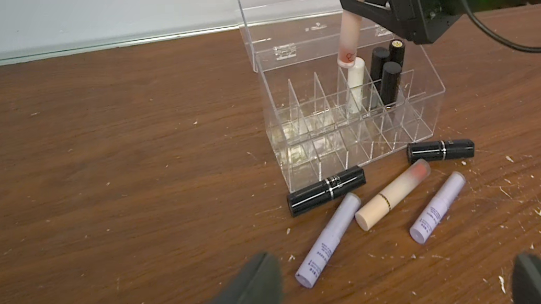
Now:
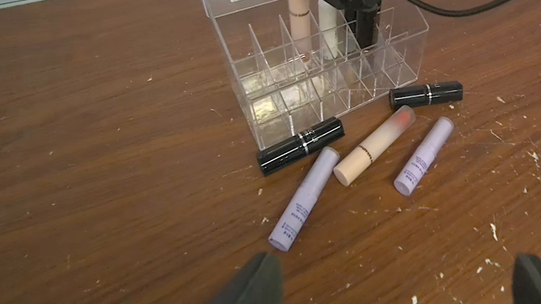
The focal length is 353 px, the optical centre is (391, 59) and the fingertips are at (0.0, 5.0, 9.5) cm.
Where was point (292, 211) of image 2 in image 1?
[317, 250]
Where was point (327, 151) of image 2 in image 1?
[350, 197]
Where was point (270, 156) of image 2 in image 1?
[299, 198]
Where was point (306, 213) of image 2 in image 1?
[330, 253]
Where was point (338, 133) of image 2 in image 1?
[361, 181]
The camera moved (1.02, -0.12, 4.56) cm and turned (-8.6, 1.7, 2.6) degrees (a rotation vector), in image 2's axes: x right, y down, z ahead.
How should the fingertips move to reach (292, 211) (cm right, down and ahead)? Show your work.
Match in image 1: (317, 250)
Lens distortion: small
Corrected for the turn = (317, 250) rotated by (8.6, -1.7, -2.6) degrees = (318, 190)
Disparity in x = 318 - 292 = 26 px
Pixels from centre = 318 - 391 = -73 px
Depth = (focal length · move right - pixels from centre · move ahead) / disparity = (353 · 1.02 - (-73) · 4.56) / 26 = (360.06 - (-332.88)) / 26 = 692.94 / 26 = 26.7 cm
Right of the camera ≈ -7.5 cm
Down from the camera ≈ 10.7 cm
From the fingertips = (right, down, depth) - fingertips = (-7.5, 10.7, 26.7) - (0.0, 5.0, 9.5) = (-7.5, 5.7, 17.2) cm
Between the fingers? no
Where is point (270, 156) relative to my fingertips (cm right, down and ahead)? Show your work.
Match in image 1: (299, 198)
Lens distortion: small
Corrected for the turn = (299, 198) rotated by (8.6, -1.7, -2.6) degrees = (297, 145)
Disparity in x = 297 - 270 = 27 px
Pixels from centre = 297 - 391 = -94 px
Depth = (focal length · move right - pixels from centre · move ahead) / disparity = (353 · 1.02 - (-94) · 4.56) / 27 = (360.06 - (-428.64)) / 27 = 788.7 / 27 = 29.2 cm
Right of the camera ≈ -10.1 cm
Down from the camera ≈ 7.5 cm
From the fingertips = (right, down, depth) - fingertips = (-10.1, 7.5, 29.2) - (0.0, 5.0, 9.5) = (-10.1, 2.5, 19.7) cm
Between the fingers? no
